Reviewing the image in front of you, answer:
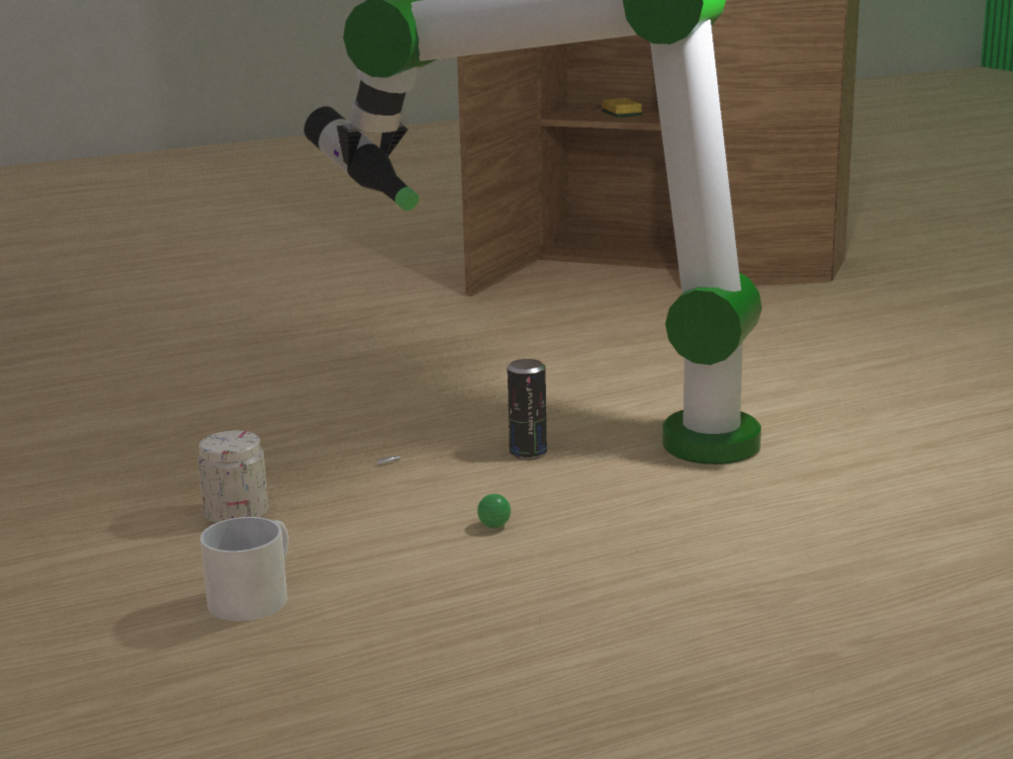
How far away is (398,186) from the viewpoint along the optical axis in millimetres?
2067

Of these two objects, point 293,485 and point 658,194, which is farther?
point 658,194

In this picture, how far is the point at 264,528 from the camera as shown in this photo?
1.67m

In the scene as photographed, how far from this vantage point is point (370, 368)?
2.41 m

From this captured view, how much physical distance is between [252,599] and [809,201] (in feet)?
5.07

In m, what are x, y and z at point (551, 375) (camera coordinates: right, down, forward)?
(0.073, -0.007, 2.354)

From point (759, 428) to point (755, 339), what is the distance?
0.50m

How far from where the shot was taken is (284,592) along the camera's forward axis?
164.5cm

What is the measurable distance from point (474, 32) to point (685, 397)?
577 mm

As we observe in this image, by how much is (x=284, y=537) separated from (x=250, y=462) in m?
0.16

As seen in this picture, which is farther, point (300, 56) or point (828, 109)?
point (300, 56)

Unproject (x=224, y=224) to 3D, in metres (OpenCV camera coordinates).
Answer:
(-0.661, -0.362, 3.394)

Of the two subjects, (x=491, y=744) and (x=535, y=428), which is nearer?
(x=491, y=744)

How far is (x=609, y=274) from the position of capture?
2.91 meters

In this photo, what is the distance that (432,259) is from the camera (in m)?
3.05

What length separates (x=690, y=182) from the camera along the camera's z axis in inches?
74.80

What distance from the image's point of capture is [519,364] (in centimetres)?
200.2

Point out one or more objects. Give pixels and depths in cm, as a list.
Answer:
- mug (246, 571): 159.6 cm
- jar (232, 475): 181.9 cm
